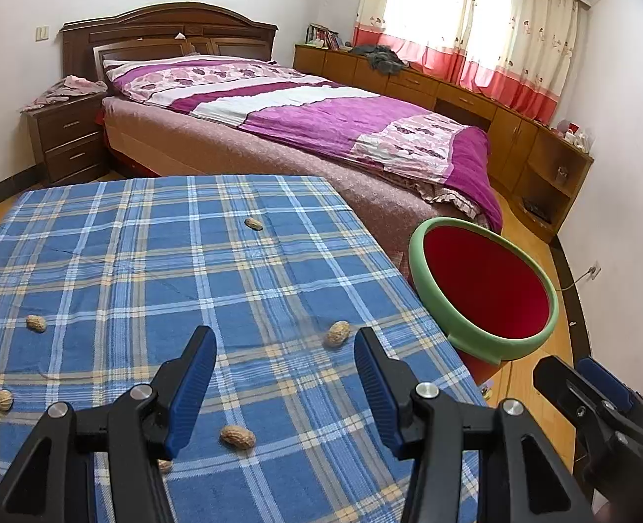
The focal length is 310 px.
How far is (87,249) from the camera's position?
0.284 m

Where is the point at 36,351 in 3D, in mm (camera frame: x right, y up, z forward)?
(-253, -86, 174)

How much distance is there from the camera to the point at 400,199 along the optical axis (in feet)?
2.589

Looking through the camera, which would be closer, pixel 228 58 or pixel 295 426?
pixel 295 426

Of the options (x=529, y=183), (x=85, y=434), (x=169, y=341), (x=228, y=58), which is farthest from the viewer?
(x=529, y=183)

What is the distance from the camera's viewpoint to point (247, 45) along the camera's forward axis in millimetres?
2206

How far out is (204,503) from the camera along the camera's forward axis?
0.471ft

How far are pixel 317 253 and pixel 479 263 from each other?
0.305 metres

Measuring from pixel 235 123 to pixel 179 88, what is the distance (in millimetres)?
669

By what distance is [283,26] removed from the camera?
254.9 cm

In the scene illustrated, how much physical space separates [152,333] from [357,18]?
12.294ft

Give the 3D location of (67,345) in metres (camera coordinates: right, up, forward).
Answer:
(-0.223, -0.078, 0.193)

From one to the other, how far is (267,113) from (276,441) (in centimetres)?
107.0

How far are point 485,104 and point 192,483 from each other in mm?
3230

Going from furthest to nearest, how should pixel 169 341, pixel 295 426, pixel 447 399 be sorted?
pixel 169 341
pixel 295 426
pixel 447 399

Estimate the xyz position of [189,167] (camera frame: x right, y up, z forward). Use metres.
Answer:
(-0.510, 0.370, 1.069)

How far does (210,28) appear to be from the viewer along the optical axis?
1803 mm

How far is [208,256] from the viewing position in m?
0.328

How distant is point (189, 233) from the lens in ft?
1.152

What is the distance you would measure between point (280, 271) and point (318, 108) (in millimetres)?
1210

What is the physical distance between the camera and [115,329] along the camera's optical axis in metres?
0.224

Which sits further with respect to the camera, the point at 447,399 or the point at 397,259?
the point at 397,259
